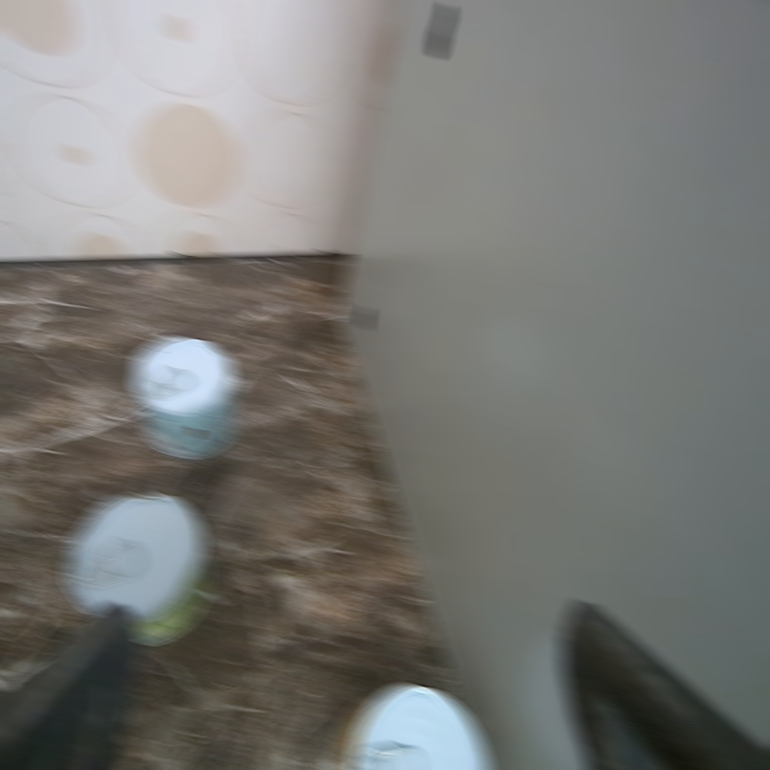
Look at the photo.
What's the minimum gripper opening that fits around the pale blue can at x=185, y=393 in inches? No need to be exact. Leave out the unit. 3
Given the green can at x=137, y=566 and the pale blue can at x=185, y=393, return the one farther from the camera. pale blue can
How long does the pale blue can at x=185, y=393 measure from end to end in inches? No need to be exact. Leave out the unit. 4
